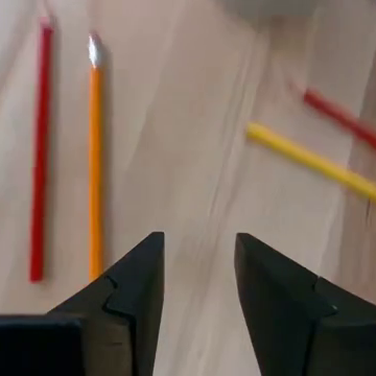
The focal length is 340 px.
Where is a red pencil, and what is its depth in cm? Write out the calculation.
Pixel: (39, 157)
Edge pixels: (36, 282), (46, 21)
Size in the image = √((46 − 36)² + (282 − 21)²) = 261 px
True size ≈ 16.4 cm
Depth = focal length × true size / size in the image = 340 × 16.4 / 261 = 21.4 cm
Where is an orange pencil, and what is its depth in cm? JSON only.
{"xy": [95, 157], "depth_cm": 20.7}
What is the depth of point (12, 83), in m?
0.211
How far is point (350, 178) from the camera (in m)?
0.223
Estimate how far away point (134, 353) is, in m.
0.060
